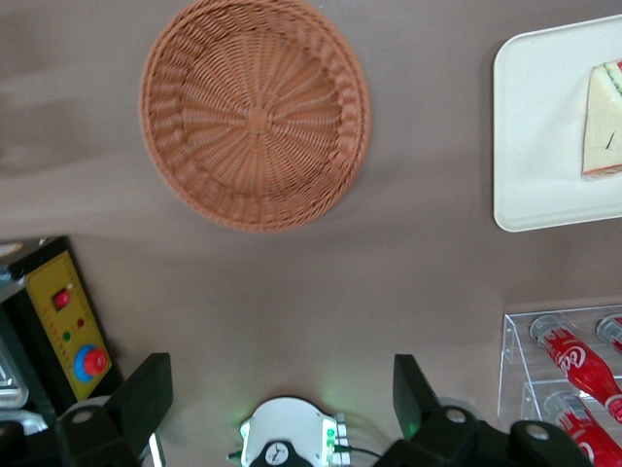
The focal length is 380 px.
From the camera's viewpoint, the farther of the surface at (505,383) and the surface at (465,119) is the surface at (505,383).
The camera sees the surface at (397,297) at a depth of 62 cm.
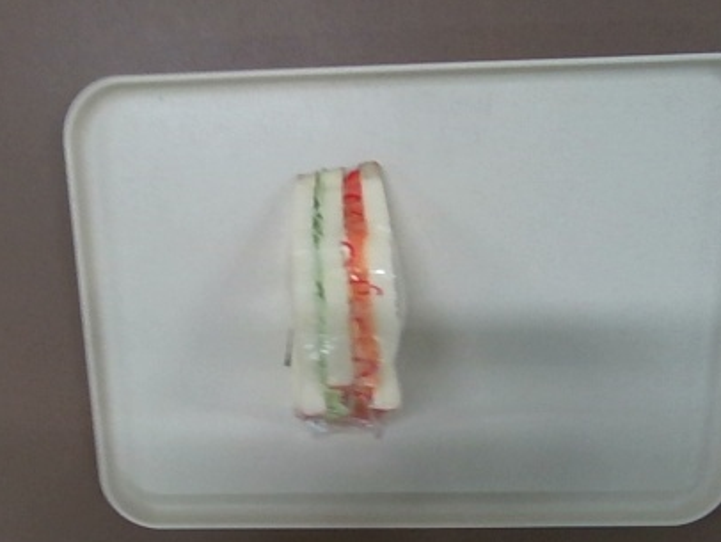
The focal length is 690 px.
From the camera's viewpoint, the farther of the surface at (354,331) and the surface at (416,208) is the surface at (416,208).
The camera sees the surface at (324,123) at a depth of 39 cm.
